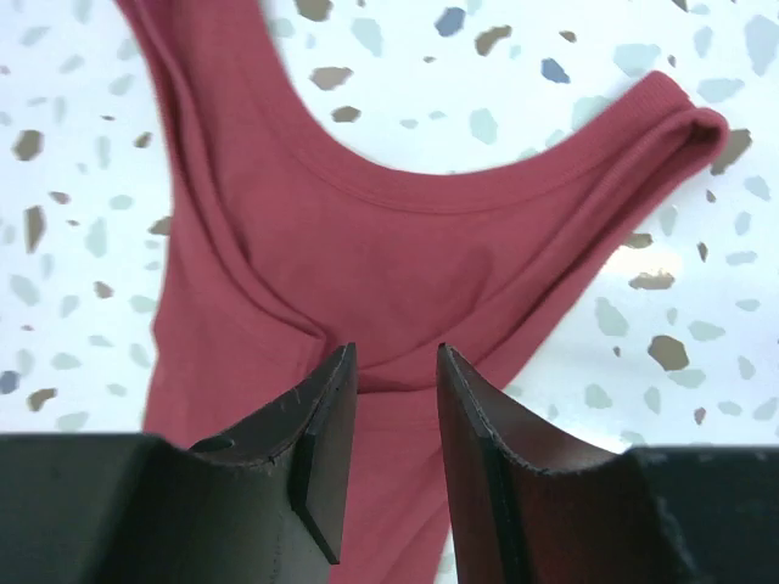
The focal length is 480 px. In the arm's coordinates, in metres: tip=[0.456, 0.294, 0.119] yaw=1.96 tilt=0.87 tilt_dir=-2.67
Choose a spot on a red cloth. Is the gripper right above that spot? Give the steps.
Red cloth: at (309, 248)
Where the gripper would land: (417, 332)
Offset right in the image ≈ -0.055 m
Offset up in the image ≈ 0.044 m
Image right, in the arm's axes = (cos(yaw), sin(yaw)) = (cos(1.96), sin(1.96)) = (-0.379, 0.925)
Image up, in the arm's axes = (-sin(yaw), cos(yaw)) = (-0.925, -0.379)
Move = offset right · image right + offset up · image up = -0.055 · (-0.379, 0.925) + 0.044 · (-0.925, -0.379) = (-0.020, -0.068) m
Target = tip + move = (0.456, 0.294) + (-0.020, -0.068) = (0.436, 0.226) m
Distance to move = √((-0.020)² + (-0.068)²) = 0.071 m
Lined up (within 0.02 m)? 0.071 ≥ 0.02, so no
